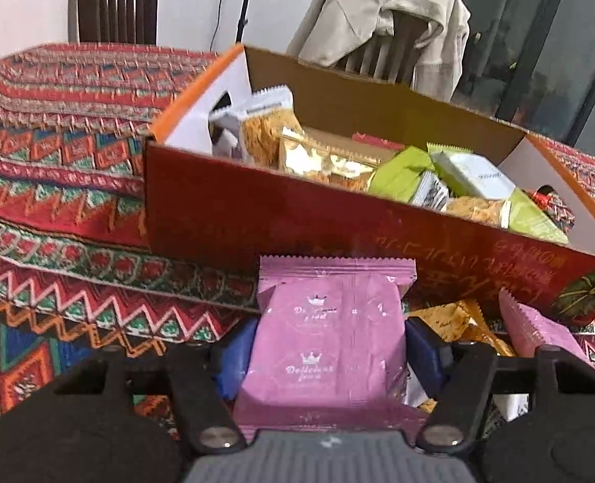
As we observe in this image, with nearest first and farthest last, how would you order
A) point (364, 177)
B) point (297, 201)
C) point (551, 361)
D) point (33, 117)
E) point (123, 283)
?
point (551, 361) → point (297, 201) → point (123, 283) → point (364, 177) → point (33, 117)

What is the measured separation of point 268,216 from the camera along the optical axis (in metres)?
0.181

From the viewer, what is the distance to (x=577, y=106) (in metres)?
1.878

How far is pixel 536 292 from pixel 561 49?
2349 mm

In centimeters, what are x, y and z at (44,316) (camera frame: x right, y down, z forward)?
(-13.6, 4.0, 17.0)

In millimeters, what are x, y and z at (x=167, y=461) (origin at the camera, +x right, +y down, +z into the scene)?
(-22, 35, 52)

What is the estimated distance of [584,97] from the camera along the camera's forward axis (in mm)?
1822

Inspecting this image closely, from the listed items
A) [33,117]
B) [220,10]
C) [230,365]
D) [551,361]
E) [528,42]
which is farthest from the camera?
[528,42]

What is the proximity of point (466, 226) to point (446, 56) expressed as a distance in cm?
117.4

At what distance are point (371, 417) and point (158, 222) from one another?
0.465 feet

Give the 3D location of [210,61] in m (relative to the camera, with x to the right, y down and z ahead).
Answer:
(-0.134, -0.266, 0.522)

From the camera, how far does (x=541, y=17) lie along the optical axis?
1.519 meters

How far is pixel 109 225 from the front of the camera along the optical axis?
0.233 meters

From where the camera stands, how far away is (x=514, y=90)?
1.843 m

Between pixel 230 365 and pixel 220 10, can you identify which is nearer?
pixel 230 365

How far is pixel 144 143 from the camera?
0.162 metres

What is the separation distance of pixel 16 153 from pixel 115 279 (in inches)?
7.57

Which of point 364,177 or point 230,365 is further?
point 364,177

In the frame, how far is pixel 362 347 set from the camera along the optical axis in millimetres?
124

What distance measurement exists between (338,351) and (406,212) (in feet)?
0.258

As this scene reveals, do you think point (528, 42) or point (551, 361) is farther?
point (528, 42)

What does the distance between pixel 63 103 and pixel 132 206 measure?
222mm

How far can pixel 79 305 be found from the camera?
18.2 cm
